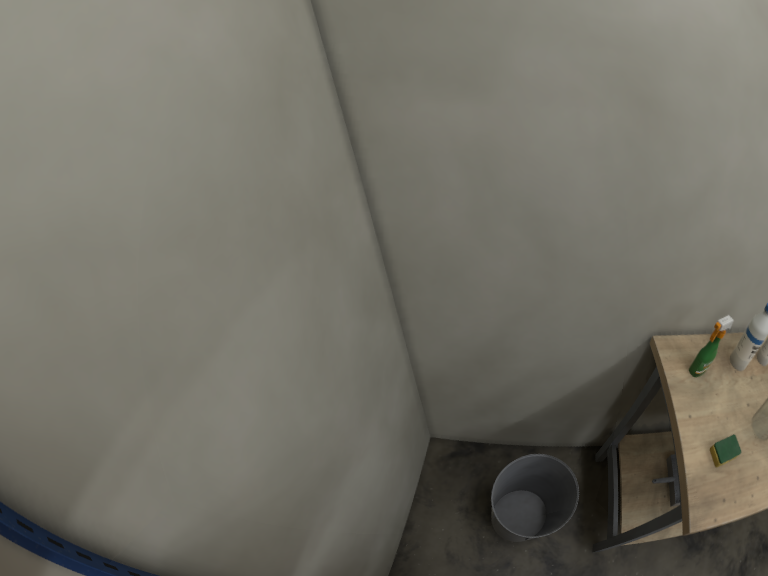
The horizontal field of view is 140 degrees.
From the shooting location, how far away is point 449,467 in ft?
4.770

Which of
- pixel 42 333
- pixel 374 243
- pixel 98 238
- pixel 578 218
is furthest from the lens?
pixel 374 243

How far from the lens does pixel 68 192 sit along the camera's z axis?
0.181 metres

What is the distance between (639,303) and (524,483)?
3.256 ft

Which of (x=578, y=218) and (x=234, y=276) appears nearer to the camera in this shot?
(x=234, y=276)

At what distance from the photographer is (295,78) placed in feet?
1.638

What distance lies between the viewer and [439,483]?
4.573 feet

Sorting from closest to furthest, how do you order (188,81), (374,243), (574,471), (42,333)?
(42,333), (188,81), (374,243), (574,471)

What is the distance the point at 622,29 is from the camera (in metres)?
0.346

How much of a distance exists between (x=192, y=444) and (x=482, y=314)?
85.1 cm

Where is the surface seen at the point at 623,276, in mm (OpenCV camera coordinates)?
(672, -32, 701)

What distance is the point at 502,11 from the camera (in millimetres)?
424

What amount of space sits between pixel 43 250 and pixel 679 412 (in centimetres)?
125.6

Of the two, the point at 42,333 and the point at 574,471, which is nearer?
the point at 42,333

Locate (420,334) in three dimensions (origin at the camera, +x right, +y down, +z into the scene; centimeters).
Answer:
(12.9, 16.4, 109.4)

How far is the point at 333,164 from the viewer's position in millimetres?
654

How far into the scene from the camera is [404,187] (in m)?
0.763

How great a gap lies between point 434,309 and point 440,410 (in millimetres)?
662

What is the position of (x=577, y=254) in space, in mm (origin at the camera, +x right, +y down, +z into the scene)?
(512, -89, 718)

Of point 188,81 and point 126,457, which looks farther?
point 188,81

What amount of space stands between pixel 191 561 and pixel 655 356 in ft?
4.132

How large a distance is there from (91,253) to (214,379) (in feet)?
0.759

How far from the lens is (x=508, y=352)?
102.2 centimetres
